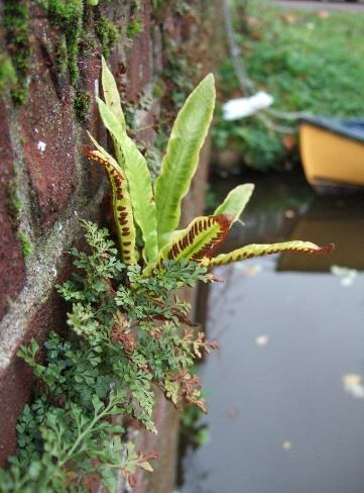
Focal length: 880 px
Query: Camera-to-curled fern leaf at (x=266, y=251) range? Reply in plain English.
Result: About 33.3 centimetres from the camera.
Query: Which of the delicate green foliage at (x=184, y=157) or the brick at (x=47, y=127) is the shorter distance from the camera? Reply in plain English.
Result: Pretty sure it's the brick.
